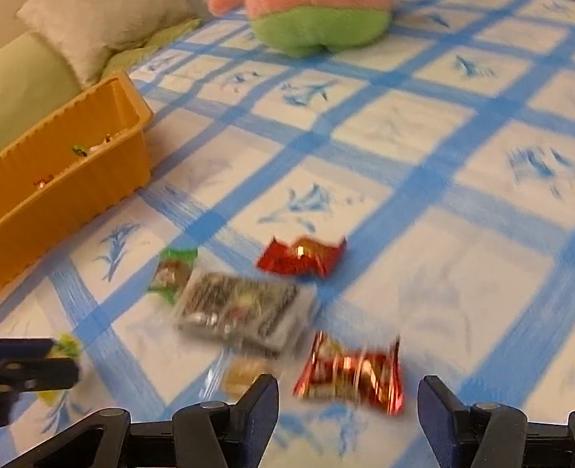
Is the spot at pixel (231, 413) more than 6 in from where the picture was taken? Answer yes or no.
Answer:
no
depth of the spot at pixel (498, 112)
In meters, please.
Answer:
0.327 m
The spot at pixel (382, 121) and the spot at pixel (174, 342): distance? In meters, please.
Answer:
0.234 m
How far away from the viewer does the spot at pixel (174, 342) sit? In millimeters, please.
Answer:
271 mm
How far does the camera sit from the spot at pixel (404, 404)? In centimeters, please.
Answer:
19.6 cm
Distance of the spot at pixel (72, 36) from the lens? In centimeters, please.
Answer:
115.0 cm
